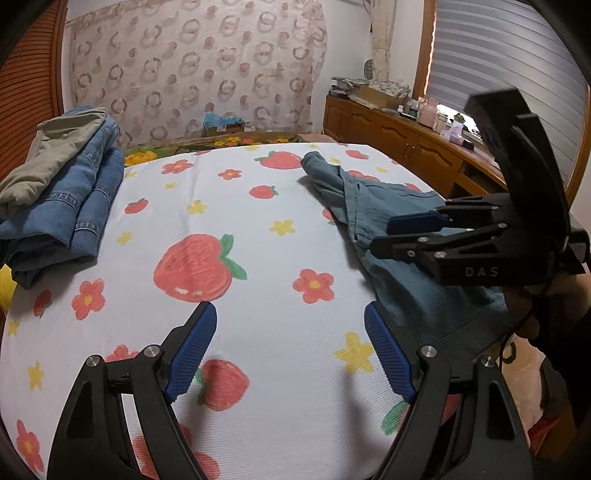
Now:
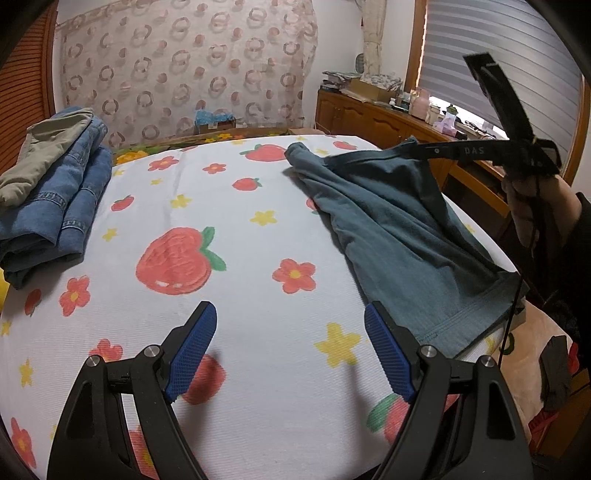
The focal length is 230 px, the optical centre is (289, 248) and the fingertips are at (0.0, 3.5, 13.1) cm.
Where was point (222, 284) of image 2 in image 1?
[242, 292]
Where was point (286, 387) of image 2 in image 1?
[308, 393]
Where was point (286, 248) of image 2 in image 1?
[305, 258]
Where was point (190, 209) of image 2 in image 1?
[206, 215]
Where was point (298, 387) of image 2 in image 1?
[319, 393]
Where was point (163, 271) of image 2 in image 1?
[182, 278]
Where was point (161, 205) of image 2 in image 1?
[177, 210]
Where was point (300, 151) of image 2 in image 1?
[316, 161]
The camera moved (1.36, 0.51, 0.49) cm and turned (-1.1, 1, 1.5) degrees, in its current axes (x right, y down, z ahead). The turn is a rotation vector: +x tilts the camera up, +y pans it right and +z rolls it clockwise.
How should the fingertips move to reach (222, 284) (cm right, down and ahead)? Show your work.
In image 1: (242, 292)
Lens distortion: too large to triangulate
Estimated depth ≈ 17.0 cm
Right of the camera ≈ -5.2 cm
Down from the camera ≈ 2.7 cm
Offset = (right, down, depth) - fingertips = (-5.2, 2.7, 17.0) - (0.0, 3.5, 13.1) = (-5.2, -0.8, 3.9) cm
Would closing now pinch that exact spot? no
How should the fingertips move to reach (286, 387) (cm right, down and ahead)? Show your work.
In image 1: (308, 393)
Lens distortion: too large to triangulate
Estimated depth ≈ 11.9 cm
Right of the camera ≈ -0.2 cm
Down from the camera ≈ 8.3 cm
Offset = (right, down, depth) - fingertips = (-0.2, 8.3, 11.9) - (0.0, 3.5, 13.1) = (-0.2, 4.8, -1.2) cm
Would closing now pinch that exact spot? no
